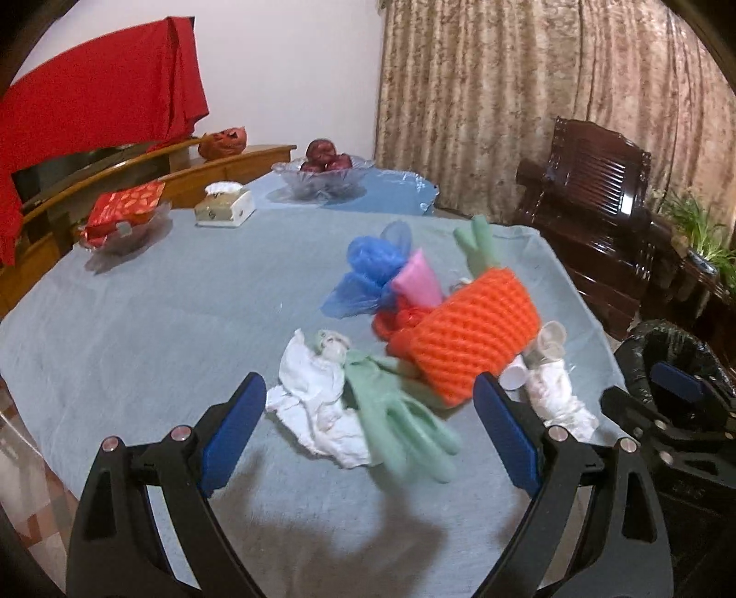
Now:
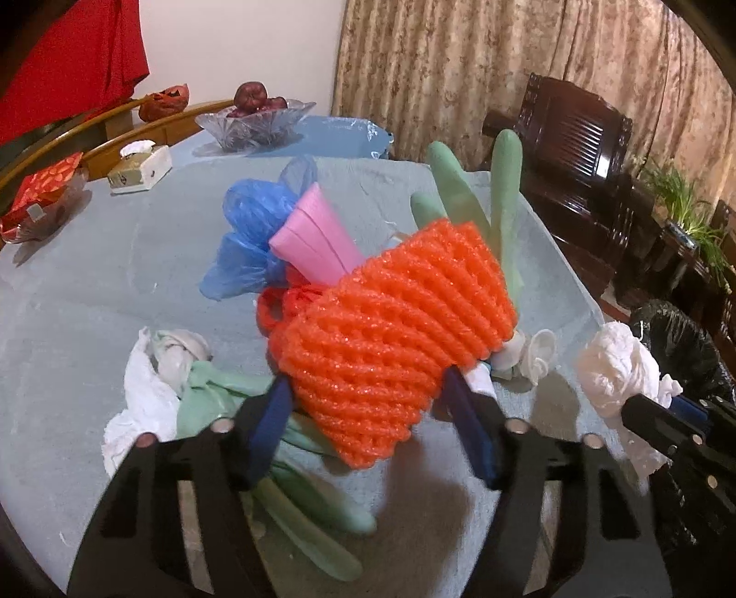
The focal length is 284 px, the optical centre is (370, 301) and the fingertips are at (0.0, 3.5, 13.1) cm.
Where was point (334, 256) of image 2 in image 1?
[431, 291]
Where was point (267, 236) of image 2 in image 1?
[385, 276]
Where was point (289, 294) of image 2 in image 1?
[402, 313]
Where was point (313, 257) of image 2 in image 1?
[420, 290]
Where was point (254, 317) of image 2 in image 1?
[370, 329]
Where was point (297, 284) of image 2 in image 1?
[406, 307]
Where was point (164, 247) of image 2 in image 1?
[278, 278]
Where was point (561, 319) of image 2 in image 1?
[572, 334]
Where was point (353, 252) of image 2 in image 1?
[438, 289]
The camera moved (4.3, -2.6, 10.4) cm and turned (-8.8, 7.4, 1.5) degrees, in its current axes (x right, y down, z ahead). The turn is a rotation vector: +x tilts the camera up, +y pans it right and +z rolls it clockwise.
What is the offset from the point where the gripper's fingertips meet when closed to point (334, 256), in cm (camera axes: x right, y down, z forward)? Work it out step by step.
Match in image 1: (431, 291)
Lens distortion: small
Without the rotation = (431, 291) rotated by (8.8, -7.4, -1.5) degrees = (393, 246)
Shift in x = 393 - 334 = 59 px
Pixels from centre = 393 - 370 = 23 px
Depth = (focal length * move right - pixels from centre * move ahead) / shift = (284 * 4.3 - 23 * 10.4) / 59 = (1221.2 - 239.2) / 59 = 982 / 59 = 16.6 cm
Right of the camera = (x - centre x) * depth / focal length = (334 - 370) * 16.6 / 284 = -2.1 cm
Down from the camera = (y - centre y) * depth / focal length = (256 - 301) * 16.6 / 284 = -2.6 cm
Offset = (right, down, depth) - fingertips = (-2.1, -2.6, 16.6) - (0.0, 3.5, 13.1) = (-2.1, -6.1, 3.5) cm
Would the fingertips close on that exact spot? no
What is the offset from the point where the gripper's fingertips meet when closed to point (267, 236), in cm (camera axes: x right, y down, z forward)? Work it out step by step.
Match in image 1: (385, 276)
Lens distortion: too large to triangulate
Estimated depth: about 17.6 cm
Right of the camera: about -6.8 cm
Down from the camera: about -4.3 cm
Offset = (right, down, depth) - fingertips = (-6.8, -4.3, 17.6) - (0.0, 3.5, 13.1) = (-6.8, -7.8, 4.5) cm
Would the fingertips close on that exact spot? no
